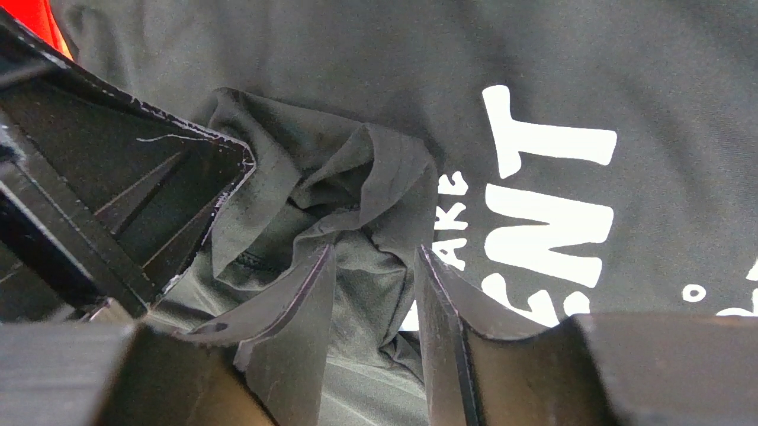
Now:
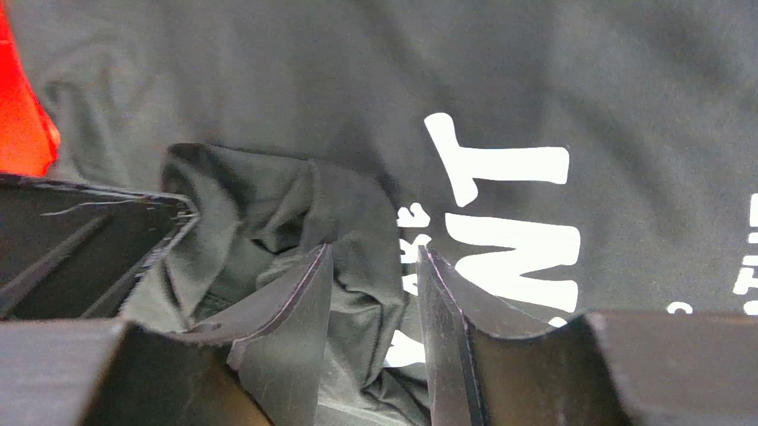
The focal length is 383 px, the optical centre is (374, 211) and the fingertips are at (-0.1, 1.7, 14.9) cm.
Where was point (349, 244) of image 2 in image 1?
[387, 208]
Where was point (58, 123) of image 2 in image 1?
[79, 51]
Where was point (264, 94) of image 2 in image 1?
[317, 48]
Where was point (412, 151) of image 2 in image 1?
[463, 119]
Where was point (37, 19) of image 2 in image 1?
out of view
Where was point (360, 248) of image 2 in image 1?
[397, 212]
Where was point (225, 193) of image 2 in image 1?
[279, 146]
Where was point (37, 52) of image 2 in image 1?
out of view
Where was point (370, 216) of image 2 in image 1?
[411, 179]
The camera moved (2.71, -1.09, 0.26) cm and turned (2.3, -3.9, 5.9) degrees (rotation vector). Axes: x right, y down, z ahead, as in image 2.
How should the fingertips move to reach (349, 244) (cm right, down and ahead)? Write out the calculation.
In image 1: (387, 208)
Lens distortion: small
With the camera's turn undone = (387, 208) rotated by (-2.3, 3.9, -5.9) degrees = (414, 221)
Shift in x = 414 − 349 = 65 px
Pixels from centre = 414 − 374 = 40 px
Depth = (focal length × move right − pixels from centre × move ahead) ÷ shift = (383 × 2.71 − 40 × 0.26) ÷ 65 = (1037.93 − 10.4) ÷ 65 = 1027.53 ÷ 65 = 15.8 cm
Right of the camera = (x − centre x) × depth ÷ focal length = (349 − 374) × 15.8 ÷ 383 = -1.0 cm
Down from the camera = (y − centre y) × depth ÷ focal length = (244 − 211) × 15.8 ÷ 383 = 1.4 cm
Offset = (right, down, depth) − fingertips = (-1.0, 1.4, 15.8) − (-0.1, 1.7, 14.9) = (-0.9, -0.3, 0.9) cm
Would closing now pinch that exact spot? maybe
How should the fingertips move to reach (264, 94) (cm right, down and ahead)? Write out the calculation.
In image 1: (317, 48)
Lens distortion: small
With the camera's turn undone = (317, 48) rotated by (-2.3, 3.9, -5.9) degrees = (329, 72)
Shift in x = 329 − 264 = 65 px
Pixels from centre = 329 − 374 = -45 px
Depth = (focal length × move right − pixels from centre × move ahead) ÷ shift = (383 × 2.71 − (-45) × 0.26) ÷ 65 = (1037.93 − (-11.7)) ÷ 65 = 1049.63 ÷ 65 = 16.1 cm
Right of the camera = (x − centre x) × depth ÷ focal length = (264 − 374) × 16.1 ÷ 383 = -4.6 cm
Down from the camera = (y − centre y) × depth ÷ focal length = (94 − 211) × 16.1 ÷ 383 = -4.9 cm
Offset = (right, down, depth) − fingertips = (-4.6, -4.9, 16.1) − (-0.1, 1.7, 14.9) = (-4.5, -6.6, 1.2) cm
Would closing now pinch that exact spot? no
